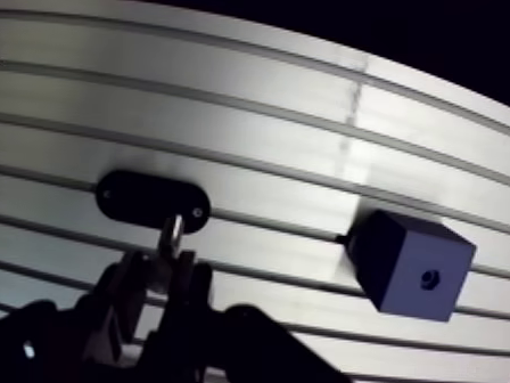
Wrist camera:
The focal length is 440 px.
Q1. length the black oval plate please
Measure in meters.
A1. The estimated length of the black oval plate is 0.105 m.

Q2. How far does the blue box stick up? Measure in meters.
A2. The blue box stands 0.072 m high.

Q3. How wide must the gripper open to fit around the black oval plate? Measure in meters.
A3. To fit around the black oval plate, the fingers should spread 0.044 m.

